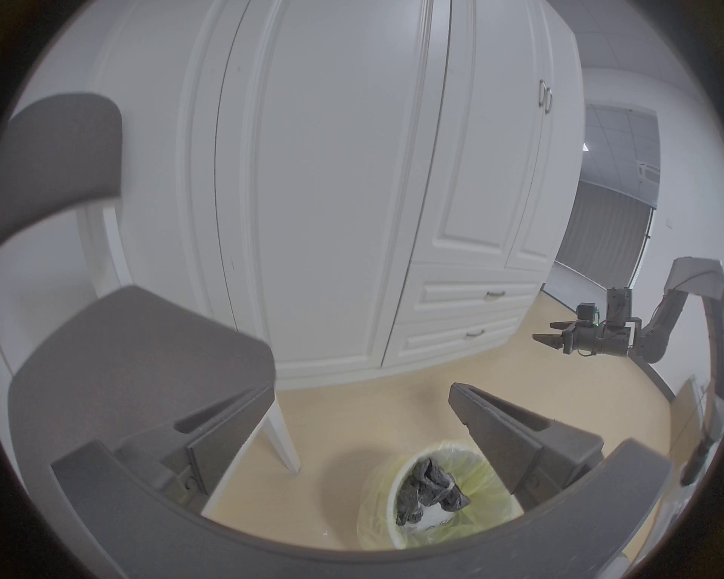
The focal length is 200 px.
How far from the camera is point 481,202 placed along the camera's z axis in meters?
0.422

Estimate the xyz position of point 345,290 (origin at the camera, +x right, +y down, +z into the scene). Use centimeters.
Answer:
(-3.5, 0.1, 43.4)

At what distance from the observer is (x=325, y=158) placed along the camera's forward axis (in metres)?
0.290

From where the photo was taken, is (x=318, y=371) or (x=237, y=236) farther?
(x=318, y=371)

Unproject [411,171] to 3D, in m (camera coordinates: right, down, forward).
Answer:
(0.100, -0.233, 0.341)

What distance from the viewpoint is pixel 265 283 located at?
37.1 cm

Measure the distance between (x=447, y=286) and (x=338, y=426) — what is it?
0.514m

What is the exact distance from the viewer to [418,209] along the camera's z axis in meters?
0.385

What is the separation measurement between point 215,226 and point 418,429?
0.728 metres

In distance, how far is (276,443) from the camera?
0.249 metres

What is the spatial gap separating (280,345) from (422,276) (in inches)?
15.65

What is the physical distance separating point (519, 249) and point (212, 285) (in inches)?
35.05

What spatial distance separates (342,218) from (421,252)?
0.657 ft

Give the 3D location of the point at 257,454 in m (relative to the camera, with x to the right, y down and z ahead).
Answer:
(-0.271, 0.430, 0.377)

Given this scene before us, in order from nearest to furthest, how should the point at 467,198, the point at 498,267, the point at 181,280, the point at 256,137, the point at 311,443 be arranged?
the point at 256,137 < the point at 181,280 < the point at 467,198 < the point at 311,443 < the point at 498,267

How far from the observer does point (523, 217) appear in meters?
0.491

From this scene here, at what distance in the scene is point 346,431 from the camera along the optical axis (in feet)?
1.599

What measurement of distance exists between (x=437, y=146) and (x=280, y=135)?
0.975 feet

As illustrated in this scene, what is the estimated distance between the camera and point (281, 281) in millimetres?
379

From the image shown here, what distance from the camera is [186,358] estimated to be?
0.465 ft

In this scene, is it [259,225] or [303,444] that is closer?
[259,225]

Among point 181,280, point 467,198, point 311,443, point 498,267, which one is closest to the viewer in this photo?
point 181,280

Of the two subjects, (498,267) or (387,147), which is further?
(498,267)
